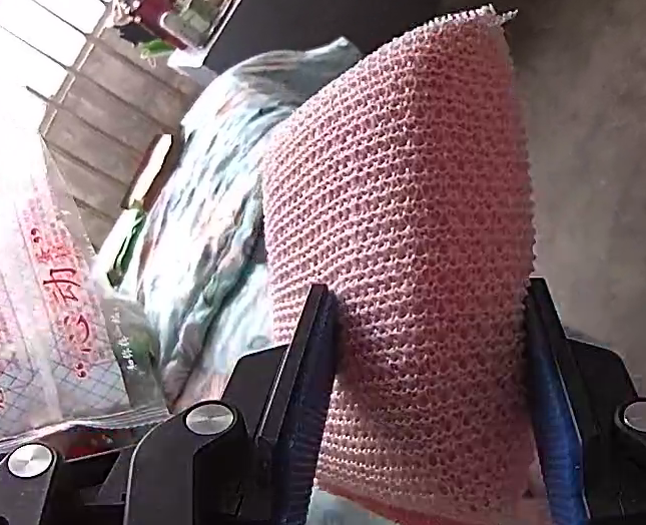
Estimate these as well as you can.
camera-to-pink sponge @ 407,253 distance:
12.2 cm
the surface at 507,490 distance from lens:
11.9 cm
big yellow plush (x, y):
Big yellow plush not visible
